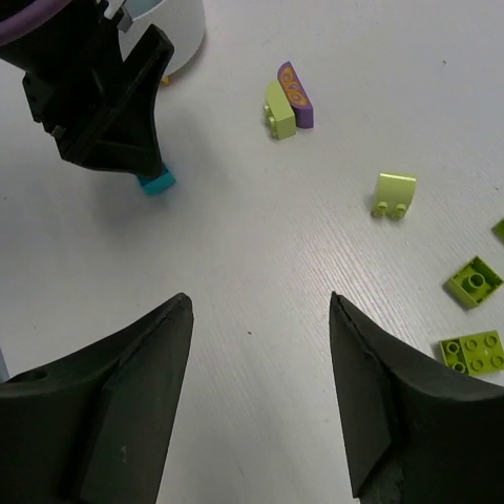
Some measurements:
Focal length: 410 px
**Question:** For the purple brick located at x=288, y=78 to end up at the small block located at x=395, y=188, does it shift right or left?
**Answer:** right

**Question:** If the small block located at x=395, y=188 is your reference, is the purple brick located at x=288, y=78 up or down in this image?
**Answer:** up

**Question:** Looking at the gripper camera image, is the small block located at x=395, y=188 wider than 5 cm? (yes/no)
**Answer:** no

